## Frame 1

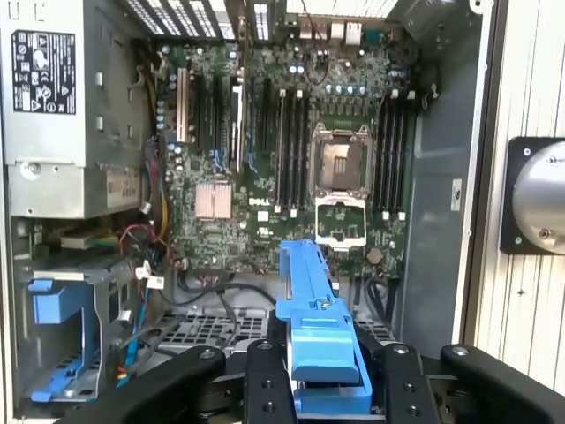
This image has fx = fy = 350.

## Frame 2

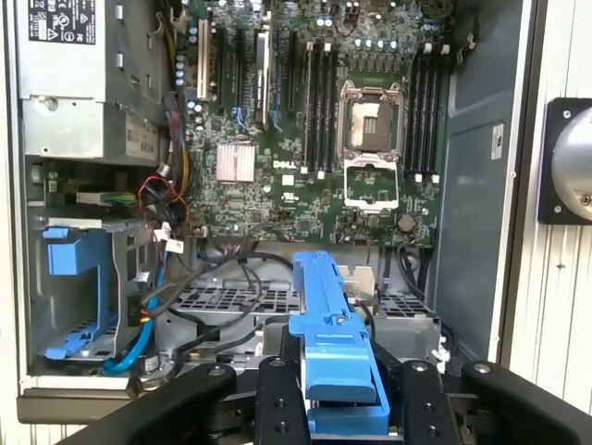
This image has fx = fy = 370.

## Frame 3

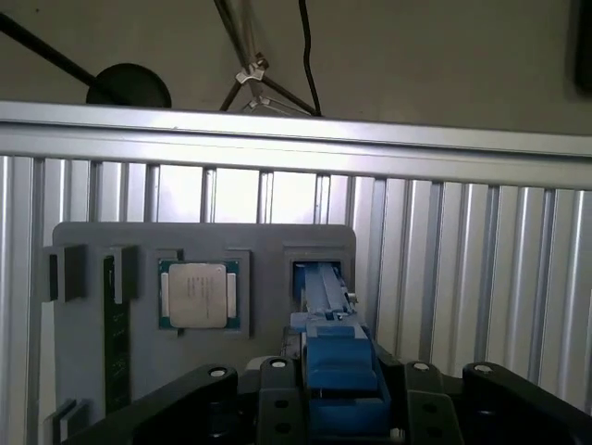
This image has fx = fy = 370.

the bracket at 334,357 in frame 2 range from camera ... 12cm
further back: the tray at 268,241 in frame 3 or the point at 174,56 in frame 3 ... The point at 174,56 in frame 3
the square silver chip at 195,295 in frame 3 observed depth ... 23cm
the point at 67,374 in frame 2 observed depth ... 31cm
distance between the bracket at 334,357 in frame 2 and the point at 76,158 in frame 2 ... 29cm
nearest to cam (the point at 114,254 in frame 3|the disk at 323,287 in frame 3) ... The disk at 323,287 in frame 3
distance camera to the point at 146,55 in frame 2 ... 36cm
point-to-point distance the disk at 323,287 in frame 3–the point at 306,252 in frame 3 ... 5cm
